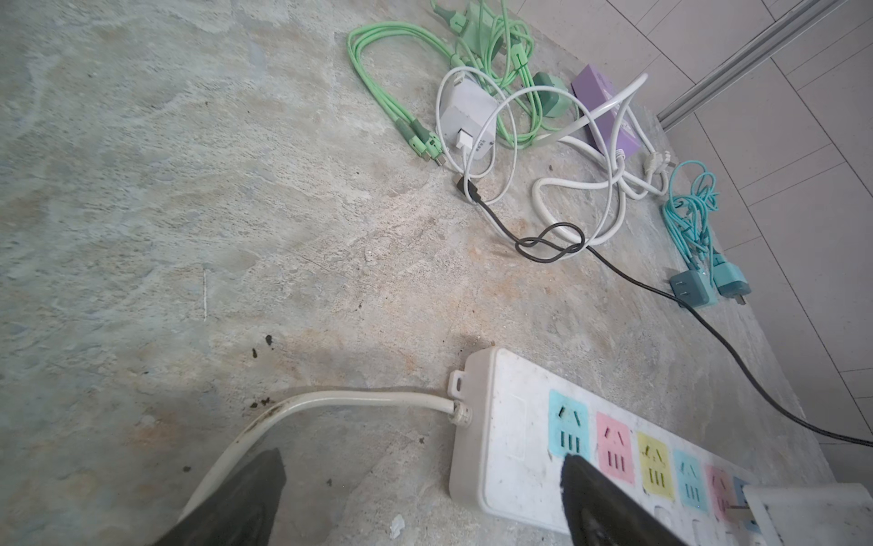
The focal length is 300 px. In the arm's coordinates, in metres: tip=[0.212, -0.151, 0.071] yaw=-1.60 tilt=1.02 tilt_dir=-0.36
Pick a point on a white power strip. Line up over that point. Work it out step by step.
White power strip: pixel (538, 417)
Where the gripper would land: (352, 464)
Gap right in the image ≈ 0.096 m
Gap up in the image ≈ 0.021 m
Image right, in the arm's axes = (cos(yaw), sin(yaw)) = (cos(-1.60), sin(-1.60)) = (-0.029, -1.000)
Image up, in the arm's axes = (-sin(yaw), cos(yaw)) = (1.000, -0.029)
Move = gap right × image right + gap up × image up = 0.096 × (-0.029, -1.000) + 0.021 × (1.000, -0.029) = (0.018, -0.097) m
Goal = tip + move = (0.212, -0.151) + (0.018, -0.097) = (0.230, -0.248) m
Distance to move = √(0.018² + (-0.097)²) = 0.099 m
Already lined up (within 0.02 m)? 0.099 ≥ 0.02, so no
